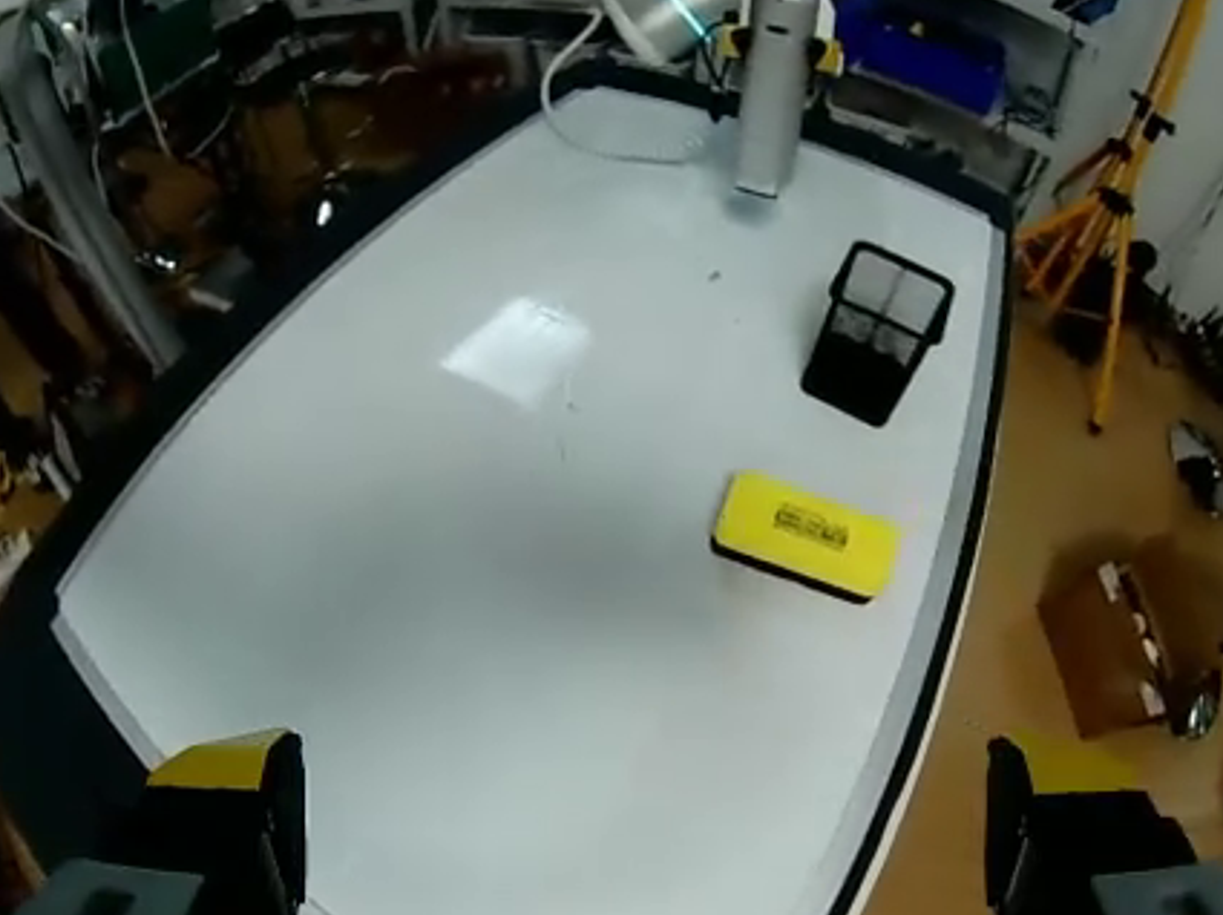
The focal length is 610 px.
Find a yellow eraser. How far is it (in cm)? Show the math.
Location: (775, 527)
Edge pixels: (724, 509), (890, 568)
Apparent size = sqrt((890 - 724)^2 + (568 - 509)^2) = 176 px
Actual size: about 10.7 cm
Depth = focal length * actual size / apparent size = 610 * 10.7 / 176 = 37.1 cm
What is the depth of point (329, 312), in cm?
47.0
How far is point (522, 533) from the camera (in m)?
0.37
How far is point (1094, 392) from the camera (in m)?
1.53
